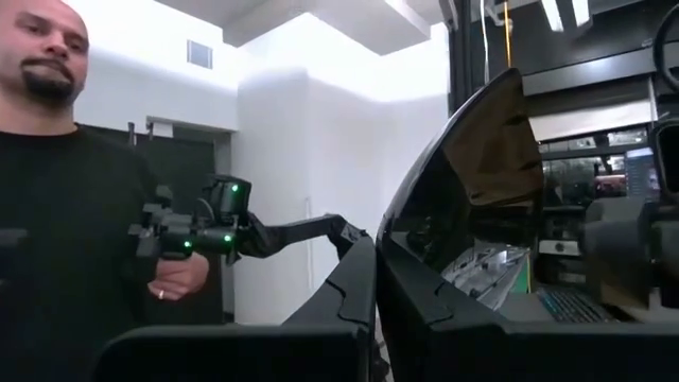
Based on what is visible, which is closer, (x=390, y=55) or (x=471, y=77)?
(x=471, y=77)

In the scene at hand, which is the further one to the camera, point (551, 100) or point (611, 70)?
point (551, 100)

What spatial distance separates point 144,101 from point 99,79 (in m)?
0.359

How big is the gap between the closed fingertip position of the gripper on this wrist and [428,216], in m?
0.020

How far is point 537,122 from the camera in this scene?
356.3 centimetres

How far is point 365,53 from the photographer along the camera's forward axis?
367.7cm

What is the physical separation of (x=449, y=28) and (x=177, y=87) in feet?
10.529

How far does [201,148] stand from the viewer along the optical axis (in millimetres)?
2687

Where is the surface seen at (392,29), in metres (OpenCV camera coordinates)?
(0.458, -1.614, 3.412)

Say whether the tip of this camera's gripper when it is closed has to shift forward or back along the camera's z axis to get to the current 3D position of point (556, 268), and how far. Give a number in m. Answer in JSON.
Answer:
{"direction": "forward", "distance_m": 0.124}

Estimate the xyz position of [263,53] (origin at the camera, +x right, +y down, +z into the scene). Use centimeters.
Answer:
(-85.7, -142.7, 355.5)

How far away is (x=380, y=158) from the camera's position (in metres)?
3.615

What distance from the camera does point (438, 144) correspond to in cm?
10.8

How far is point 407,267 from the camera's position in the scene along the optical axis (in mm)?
81

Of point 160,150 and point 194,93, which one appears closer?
point 160,150

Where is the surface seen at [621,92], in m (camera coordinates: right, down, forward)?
(2.582, -0.921, 3.189)

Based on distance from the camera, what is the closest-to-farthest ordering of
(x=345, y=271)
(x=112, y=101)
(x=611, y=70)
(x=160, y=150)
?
1. (x=345, y=271)
2. (x=160, y=150)
3. (x=112, y=101)
4. (x=611, y=70)

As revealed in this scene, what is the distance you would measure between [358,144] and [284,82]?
3.152 ft

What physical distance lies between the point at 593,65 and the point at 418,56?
5.332 ft

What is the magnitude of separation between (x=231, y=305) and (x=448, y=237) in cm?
407.7

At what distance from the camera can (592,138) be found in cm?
335.0

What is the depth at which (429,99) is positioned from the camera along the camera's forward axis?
3.431m

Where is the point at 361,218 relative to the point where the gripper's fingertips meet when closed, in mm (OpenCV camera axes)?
(144, 257, 3403)

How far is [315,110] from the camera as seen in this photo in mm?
3318

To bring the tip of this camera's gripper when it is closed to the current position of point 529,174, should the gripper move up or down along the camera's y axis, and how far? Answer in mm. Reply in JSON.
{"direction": "up", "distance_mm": 25}

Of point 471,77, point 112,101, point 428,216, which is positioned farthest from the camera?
point 112,101

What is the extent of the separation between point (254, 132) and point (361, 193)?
1.290 meters
